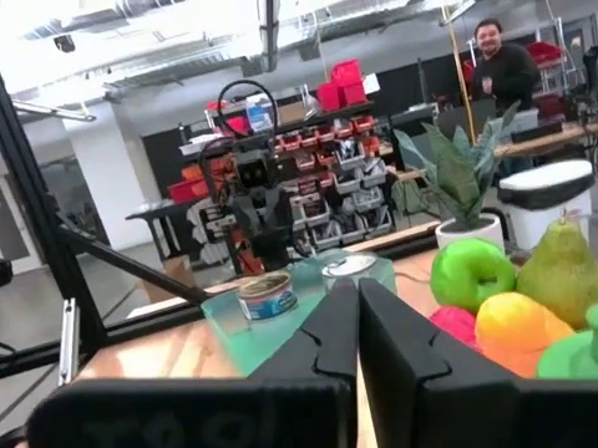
The pear at (562, 283) sits 1 foot from the camera.
The distance from the camera to the surface at (412, 45) is 16 feet.
Of the green apple at (474, 273) and the surface at (425, 253), the one nearer the lens is the green apple at (474, 273).
